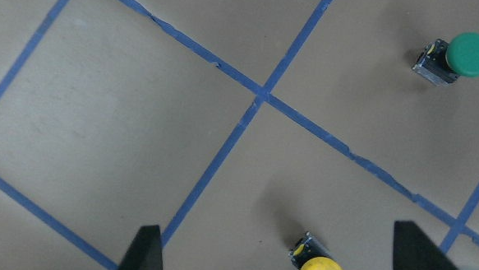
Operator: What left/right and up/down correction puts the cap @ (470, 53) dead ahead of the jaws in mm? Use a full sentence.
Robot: Aligning the claw with the cap @ (470, 53) in the gripper's own frame takes 178 mm to the right and 74 mm up.
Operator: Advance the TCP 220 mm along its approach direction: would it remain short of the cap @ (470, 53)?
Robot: no
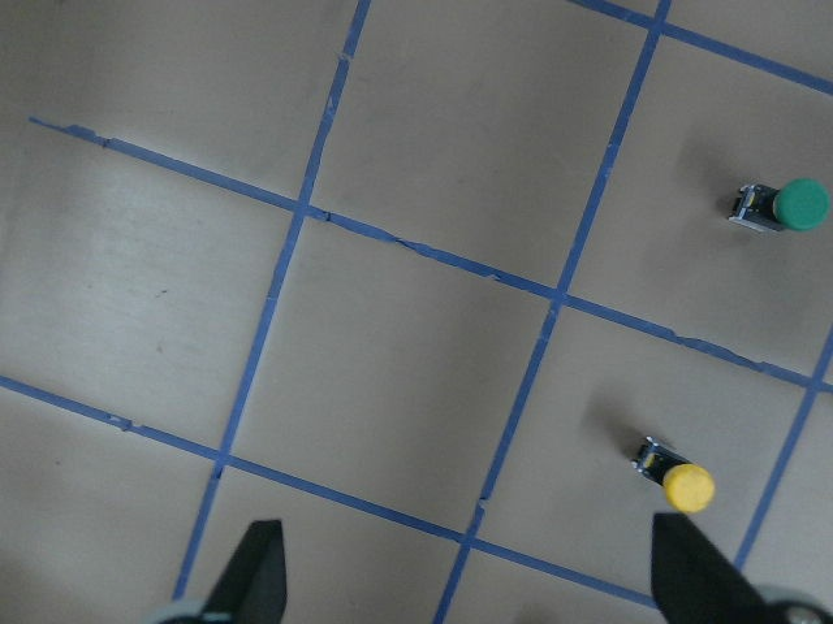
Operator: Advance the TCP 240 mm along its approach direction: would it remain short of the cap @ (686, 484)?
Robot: yes
